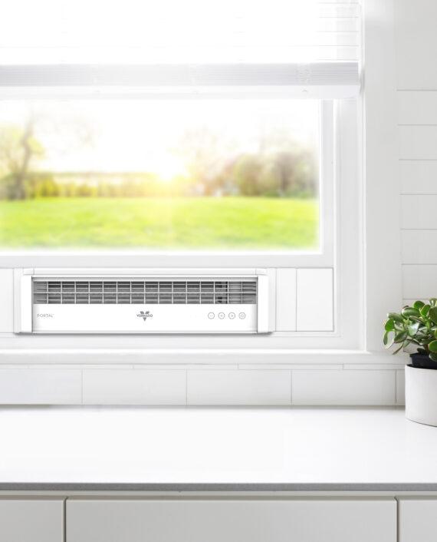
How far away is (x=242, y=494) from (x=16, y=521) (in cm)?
44

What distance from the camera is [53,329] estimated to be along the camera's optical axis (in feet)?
4.93

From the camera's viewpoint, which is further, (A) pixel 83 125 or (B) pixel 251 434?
(A) pixel 83 125

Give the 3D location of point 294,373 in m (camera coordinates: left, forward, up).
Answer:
(-0.23, 1.45, -0.32)

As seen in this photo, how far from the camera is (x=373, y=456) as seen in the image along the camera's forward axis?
101 centimetres

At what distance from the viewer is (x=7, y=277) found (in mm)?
1525

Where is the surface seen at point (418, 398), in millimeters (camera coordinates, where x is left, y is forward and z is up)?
(-534, 1250, -340)

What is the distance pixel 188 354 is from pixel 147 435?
13.6 inches

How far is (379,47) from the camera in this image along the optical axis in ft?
4.70

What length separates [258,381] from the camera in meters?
1.44

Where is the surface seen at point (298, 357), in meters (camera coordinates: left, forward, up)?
(-0.25, 1.44, -0.27)

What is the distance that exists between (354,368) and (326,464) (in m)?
0.53

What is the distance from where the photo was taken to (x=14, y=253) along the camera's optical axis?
5.09ft

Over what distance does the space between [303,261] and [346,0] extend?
0.83 meters

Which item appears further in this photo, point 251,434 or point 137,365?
point 137,365

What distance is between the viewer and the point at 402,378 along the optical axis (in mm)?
1427

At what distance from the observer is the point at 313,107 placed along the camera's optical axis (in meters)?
1.57

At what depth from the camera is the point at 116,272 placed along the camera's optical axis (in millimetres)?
1497

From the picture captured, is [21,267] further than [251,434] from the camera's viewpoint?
Yes

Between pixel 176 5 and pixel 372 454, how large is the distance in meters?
1.40

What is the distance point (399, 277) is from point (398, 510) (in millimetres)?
722
